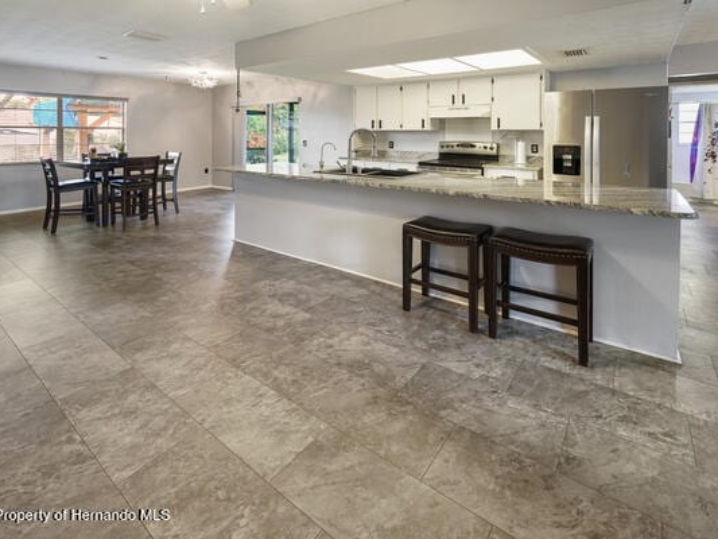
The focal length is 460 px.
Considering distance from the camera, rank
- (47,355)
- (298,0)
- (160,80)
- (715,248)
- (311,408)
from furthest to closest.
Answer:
(160,80), (715,248), (298,0), (47,355), (311,408)

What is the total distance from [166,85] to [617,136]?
8464 mm

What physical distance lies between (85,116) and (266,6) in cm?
616

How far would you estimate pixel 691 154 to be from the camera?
960cm

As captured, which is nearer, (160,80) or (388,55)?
(388,55)

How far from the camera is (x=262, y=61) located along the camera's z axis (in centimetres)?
507

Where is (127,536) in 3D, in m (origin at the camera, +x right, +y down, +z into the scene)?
(-0.72, 0.83, 1.41)

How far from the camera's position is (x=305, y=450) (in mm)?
1832

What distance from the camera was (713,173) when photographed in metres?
9.22

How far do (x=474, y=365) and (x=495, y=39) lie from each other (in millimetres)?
2591

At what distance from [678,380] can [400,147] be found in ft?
17.4

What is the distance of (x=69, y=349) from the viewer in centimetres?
268

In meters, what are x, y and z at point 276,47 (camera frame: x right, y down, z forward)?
(-0.87, -2.33, 4.86)

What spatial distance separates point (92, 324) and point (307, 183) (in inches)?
92.0

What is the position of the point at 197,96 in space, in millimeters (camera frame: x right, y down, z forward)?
(-3593, -3842, 10171)

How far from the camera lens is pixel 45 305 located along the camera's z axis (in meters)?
3.41

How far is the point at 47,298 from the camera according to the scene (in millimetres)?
3557

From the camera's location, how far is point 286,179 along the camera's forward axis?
15.3ft

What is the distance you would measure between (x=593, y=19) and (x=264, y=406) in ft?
10.6

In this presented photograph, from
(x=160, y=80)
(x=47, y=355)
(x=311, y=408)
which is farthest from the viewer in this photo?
(x=160, y=80)

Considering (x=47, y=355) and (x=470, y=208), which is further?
(x=470, y=208)

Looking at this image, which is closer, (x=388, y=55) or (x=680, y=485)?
(x=680, y=485)

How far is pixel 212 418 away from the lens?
6.69ft
